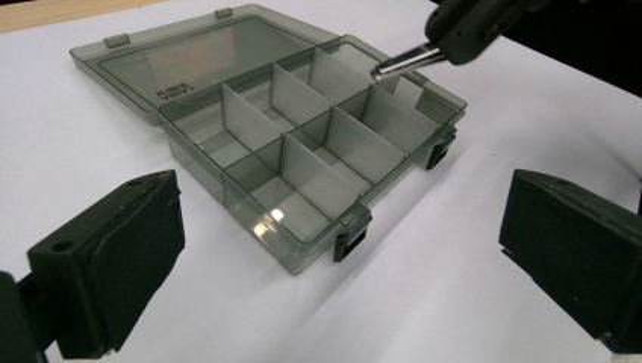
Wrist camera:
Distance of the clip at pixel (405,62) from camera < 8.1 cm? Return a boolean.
False
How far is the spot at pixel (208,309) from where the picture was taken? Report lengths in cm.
17.1 cm
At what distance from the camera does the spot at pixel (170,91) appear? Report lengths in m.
0.247 m
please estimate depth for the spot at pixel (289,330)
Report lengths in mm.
171 mm
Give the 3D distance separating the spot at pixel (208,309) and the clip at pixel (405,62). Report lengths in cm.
16.9 cm
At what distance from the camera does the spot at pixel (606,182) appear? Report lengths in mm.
305 mm
